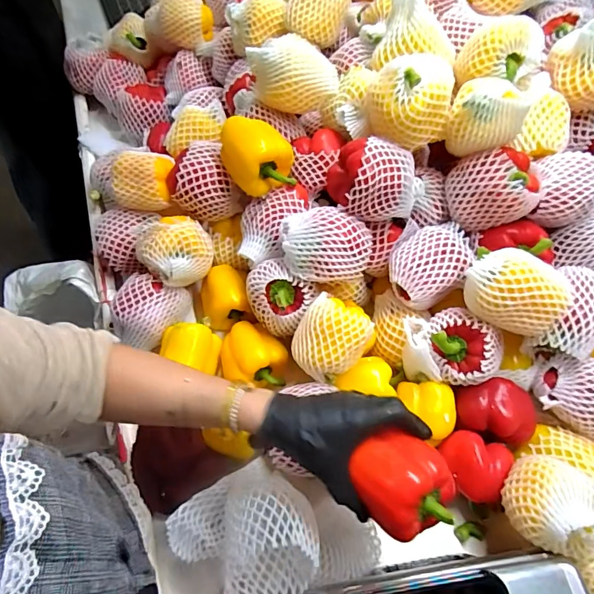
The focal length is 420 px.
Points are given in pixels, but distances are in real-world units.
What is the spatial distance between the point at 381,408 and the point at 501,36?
1.500ft

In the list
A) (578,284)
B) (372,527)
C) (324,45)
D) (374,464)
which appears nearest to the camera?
(374,464)

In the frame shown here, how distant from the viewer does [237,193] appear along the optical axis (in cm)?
60.0

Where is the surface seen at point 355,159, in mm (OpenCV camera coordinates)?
(70, -165, 500)

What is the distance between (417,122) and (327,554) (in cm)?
50.6

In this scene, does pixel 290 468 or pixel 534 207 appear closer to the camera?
pixel 290 468

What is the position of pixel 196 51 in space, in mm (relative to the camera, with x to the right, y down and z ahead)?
(-181, -444, 757)

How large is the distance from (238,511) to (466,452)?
10.72 inches

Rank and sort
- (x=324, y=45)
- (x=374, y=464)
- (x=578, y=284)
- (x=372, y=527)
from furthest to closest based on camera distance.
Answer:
(x=324, y=45)
(x=578, y=284)
(x=372, y=527)
(x=374, y=464)

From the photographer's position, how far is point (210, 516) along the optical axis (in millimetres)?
457

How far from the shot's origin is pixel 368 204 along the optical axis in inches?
20.44

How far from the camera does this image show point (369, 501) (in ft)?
1.147

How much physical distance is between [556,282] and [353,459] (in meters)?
0.294

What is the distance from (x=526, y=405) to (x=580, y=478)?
104mm

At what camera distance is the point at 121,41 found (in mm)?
817

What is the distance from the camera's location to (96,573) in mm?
275

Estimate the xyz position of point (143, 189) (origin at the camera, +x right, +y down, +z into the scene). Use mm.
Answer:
(-216, -151, 591)

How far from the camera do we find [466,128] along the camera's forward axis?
1.603 ft

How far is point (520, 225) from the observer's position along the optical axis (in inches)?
21.19

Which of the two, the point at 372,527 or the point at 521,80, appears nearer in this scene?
the point at 372,527

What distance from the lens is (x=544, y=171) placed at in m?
0.523

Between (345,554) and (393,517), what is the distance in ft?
0.562

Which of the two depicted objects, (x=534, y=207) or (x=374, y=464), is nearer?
(x=374, y=464)
